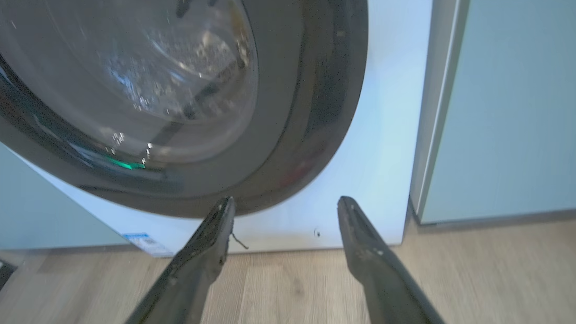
closest between the point at (270,237) and the point at (63,313): The point at (270,237).
greater camera distance (the point at (439,243), the point at (319,216)): The point at (439,243).
which farther the point at (294,98) or the point at (327,186): The point at (327,186).
depth of the point at (7,275): 76.1 cm.
dist the point at (63,313) to the point at (319,216): 72.4 cm.
the point at (439,243) distance from the point at (327,186): 31.7 cm.
